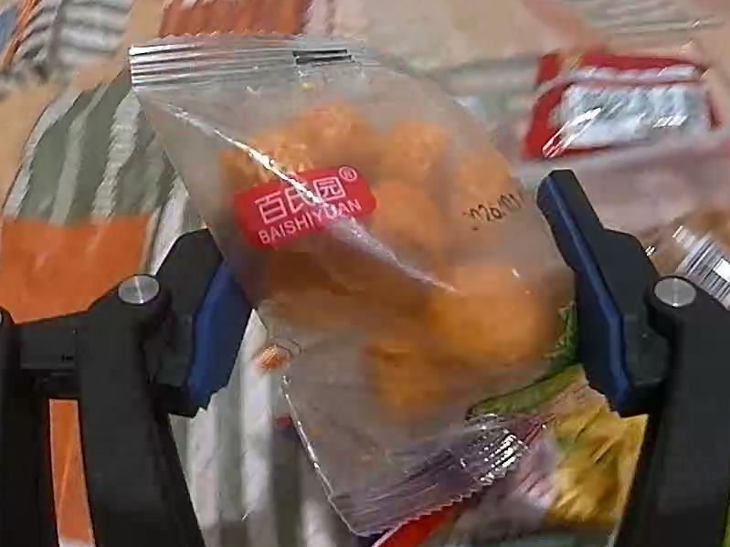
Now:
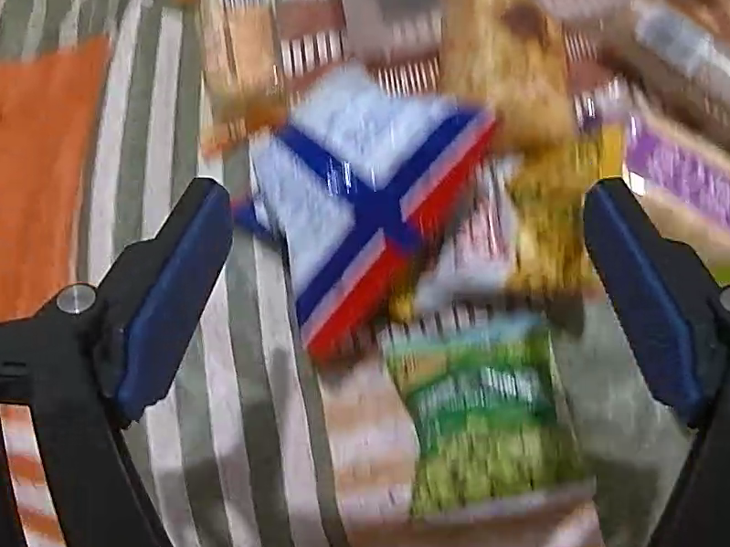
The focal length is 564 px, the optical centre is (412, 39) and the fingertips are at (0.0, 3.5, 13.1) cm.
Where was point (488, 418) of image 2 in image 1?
out of view
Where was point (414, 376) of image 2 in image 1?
out of view
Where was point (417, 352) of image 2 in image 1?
out of view
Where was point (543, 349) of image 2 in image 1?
out of view
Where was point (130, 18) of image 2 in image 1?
[171, 206]
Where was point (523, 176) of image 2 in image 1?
[567, 421]
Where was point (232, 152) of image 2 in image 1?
[277, 361]
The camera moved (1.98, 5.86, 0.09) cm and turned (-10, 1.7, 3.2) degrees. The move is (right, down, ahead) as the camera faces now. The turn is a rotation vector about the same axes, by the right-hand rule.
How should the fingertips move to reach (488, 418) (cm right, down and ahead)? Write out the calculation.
In image 1: out of view, so can't triangulate
Estimated depth ≈ 14.5 cm
Right of the camera ≈ 2.4 cm
Down from the camera ≈ 11.8 cm
Offset = (right, down, depth) - fingertips = (2.4, 11.8, 14.5) - (0.0, 3.5, 13.1) = (2.4, 8.3, 1.4) cm
If I closed now, would that point be between the fingertips? no
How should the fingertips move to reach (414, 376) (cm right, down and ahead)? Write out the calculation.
In image 1: out of view, so can't triangulate
Estimated depth ≈ 16.8 cm
Right of the camera ≈ 0.1 cm
Down from the camera ≈ 11.5 cm
Offset = (right, down, depth) - fingertips = (0.1, 11.5, 16.8) - (0.0, 3.5, 13.1) = (0.1, 8.0, 3.7) cm
If I closed now, would that point be between the fingertips? no
